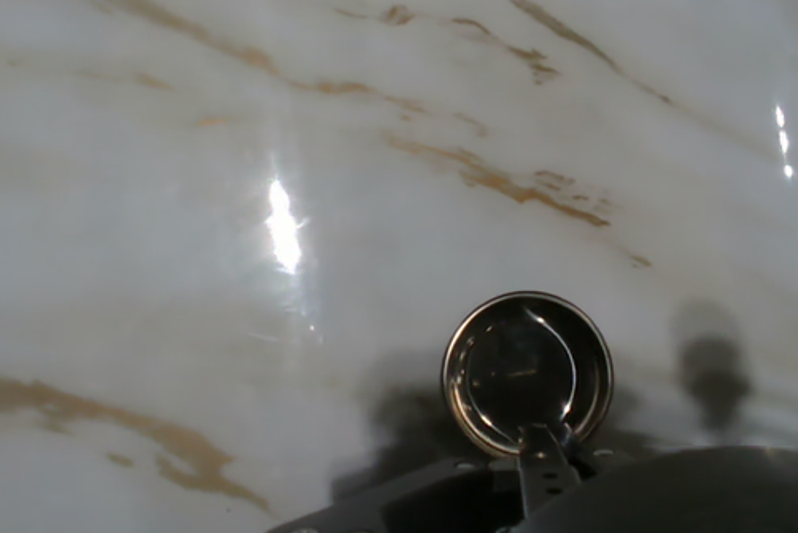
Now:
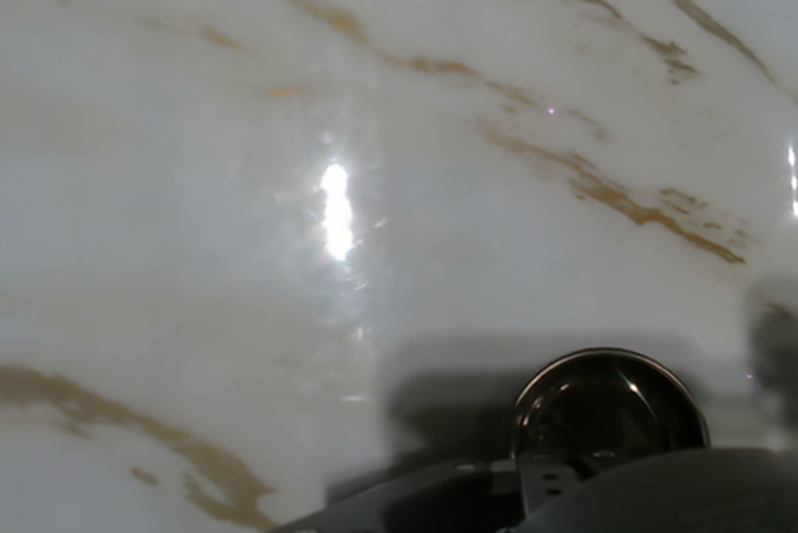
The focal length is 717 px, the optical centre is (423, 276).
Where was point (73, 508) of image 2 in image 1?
[61, 495]
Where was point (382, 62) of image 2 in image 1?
[292, 88]
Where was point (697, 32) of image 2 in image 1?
[553, 40]
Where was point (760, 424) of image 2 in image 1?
[640, 358]
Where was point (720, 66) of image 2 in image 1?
[576, 66]
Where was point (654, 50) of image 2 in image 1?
[519, 57]
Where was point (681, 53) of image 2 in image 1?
[542, 58]
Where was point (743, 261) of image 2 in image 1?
[608, 224]
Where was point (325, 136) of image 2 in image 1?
[250, 155]
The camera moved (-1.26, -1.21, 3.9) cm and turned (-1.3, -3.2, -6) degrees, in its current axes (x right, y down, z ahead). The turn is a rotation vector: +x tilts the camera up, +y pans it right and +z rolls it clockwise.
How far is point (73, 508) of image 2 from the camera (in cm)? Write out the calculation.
In image 1: (61, 495)
Lens distortion: small
With the camera's turn undone = (61, 495) rotated by (1.3, 3.2, 6) degrees = (93, 436)
Disparity in y = 436 - 508 = -72 px
Pixels from centre = 436 - 276 = 160 px
Depth = (focal length × move down - pixels from centre × move ahead) / disparity = (717 × (-1.21) - 160 × 3.9) / (-72) = (-867.57 - 624) / (-72) = -1491.57 / (-72) = 20.7 cm
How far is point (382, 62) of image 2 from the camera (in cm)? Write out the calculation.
In image 1: (292, 88)
Lens distortion: small
With the camera's turn undone = (292, 88) rotated by (1.3, 3.2, 6) degrees = (353, 61)
Disparity in x = 353 - 382 = -29 px
Pixels from centre = 353 - 423 = -70 px
Depth = (focal length × move right - pixels from centre × move ahead) / disparity = (717 × (-1.26) - (-70) × 3.9) / (-29) = (-903.42 - (-273)) / (-29) = -630.42 / (-29) = 21.7 cm
